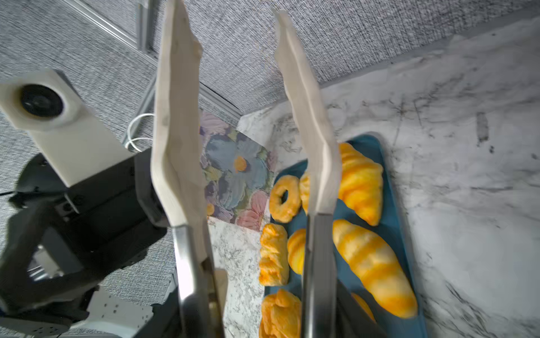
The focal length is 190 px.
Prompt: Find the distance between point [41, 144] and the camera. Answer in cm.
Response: 13.5 centimetres from the camera.

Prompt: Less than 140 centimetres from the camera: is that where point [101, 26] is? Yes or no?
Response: yes

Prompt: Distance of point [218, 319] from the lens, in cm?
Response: Depth: 6.4 centimetres.

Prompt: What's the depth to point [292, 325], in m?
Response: About 0.287 metres from the camera.

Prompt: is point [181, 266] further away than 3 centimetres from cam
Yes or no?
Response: yes

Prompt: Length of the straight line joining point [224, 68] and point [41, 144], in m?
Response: 0.650 metres

